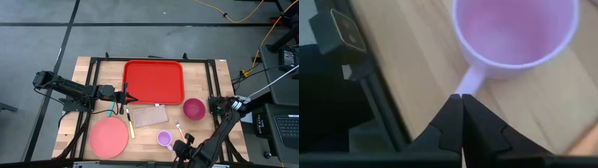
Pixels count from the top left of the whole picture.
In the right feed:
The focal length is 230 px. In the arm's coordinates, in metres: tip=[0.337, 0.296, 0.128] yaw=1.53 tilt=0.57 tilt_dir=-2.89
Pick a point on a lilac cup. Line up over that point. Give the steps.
Lilac cup: pixel (516, 13)
Going straight down, the gripper lands at: (471, 108)
Offset right in the image ≈ 0.047 m
Offset up in the image ≈ 0.091 m
Image right, in the arm's axes = (cos(yaw), sin(yaw)) = (cos(1.53), sin(1.53)) = (0.041, 0.999)
Image up, in the arm's axes = (-sin(yaw), cos(yaw)) = (-0.999, 0.041)
Move = offset right · image right + offset up · image up = 0.047 · (0.041, 0.999) + 0.091 · (-0.999, 0.041) = (-0.089, 0.051) m
Goal = tip + move = (0.337, 0.296) + (-0.089, 0.051) = (0.248, 0.347) m
Length of the move = √((-0.089)² + 0.051²) = 0.103 m
Lined up to begin with (within 0.02 m)? 0.103 ≥ 0.02, so no
